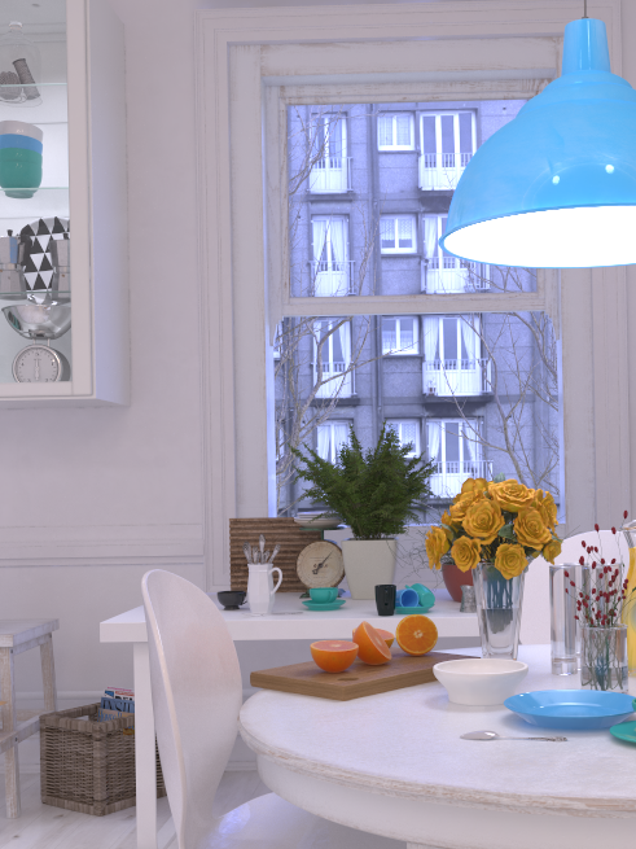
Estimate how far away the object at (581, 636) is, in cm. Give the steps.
Opposite edges: (586, 567), (590, 687)
Physical size ~ 21.0 cm
Apparent size = sqrt((590 - 586)**2 + (687 - 567)**2) = 120 px
Focal length ~ 1150 px
Depth = focal length * physical size / apparent size = 1150 * 21.0 / 120 = 201.2 cm
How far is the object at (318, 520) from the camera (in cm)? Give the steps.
Opposite edges: (295, 523), (342, 521)
Physical size ~ 14.6 cm
Apparent size = sqrt((342 - 295)**2 + (523 - 521)**2) = 47 px
Depth = focal length * physical size / apparent size = 1150 * 14.6 / 47 = 357.2 cm
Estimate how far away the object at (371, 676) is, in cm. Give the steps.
Opposite edges: (249, 681), (465, 657)
Physical size ~ 37.4 cm
Apparent size = sqrt((465 - 249)**2 + (681 - 657)**2) = 217 px
Depth = focal length * physical size / apparent size = 1150 * 37.4 / 217 = 198.2 cm
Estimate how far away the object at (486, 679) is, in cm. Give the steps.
Opposite edges: (433, 669), (527, 669)
Physical size ~ 14.6 cm
Apparent size = 527 - 433 = 94 px
Depth = focal length * physical size / apparent size = 1150 * 14.6 / 94 = 178.6 cm
